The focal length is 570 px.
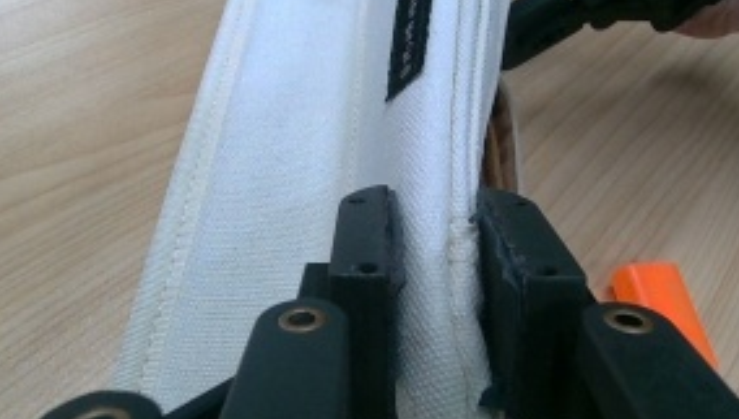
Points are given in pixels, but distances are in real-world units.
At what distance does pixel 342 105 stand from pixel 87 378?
115mm

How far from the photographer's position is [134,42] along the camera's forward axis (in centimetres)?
22.8

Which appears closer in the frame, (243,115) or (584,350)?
(584,350)

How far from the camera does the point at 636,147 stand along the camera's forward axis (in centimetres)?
24.7

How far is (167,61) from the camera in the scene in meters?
0.226

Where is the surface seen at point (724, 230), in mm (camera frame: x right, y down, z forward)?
(150, 9, 229)

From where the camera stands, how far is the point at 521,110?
0.809 feet

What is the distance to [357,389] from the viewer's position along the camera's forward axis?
8.4cm

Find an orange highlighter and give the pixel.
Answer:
(662,305)

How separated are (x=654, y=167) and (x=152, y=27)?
0.717 ft

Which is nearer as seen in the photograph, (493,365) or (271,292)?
(493,365)

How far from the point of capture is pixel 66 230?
0.181 metres

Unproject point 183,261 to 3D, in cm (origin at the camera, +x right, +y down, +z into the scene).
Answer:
(-5.6, 1.6, 17.3)

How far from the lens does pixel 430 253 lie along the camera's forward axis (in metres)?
0.103

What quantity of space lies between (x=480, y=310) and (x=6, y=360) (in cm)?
13.5

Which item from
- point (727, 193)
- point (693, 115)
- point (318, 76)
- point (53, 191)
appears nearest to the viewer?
point (53, 191)

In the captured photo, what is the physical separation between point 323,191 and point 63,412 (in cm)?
12.6

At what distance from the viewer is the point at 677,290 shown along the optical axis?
7.49 inches
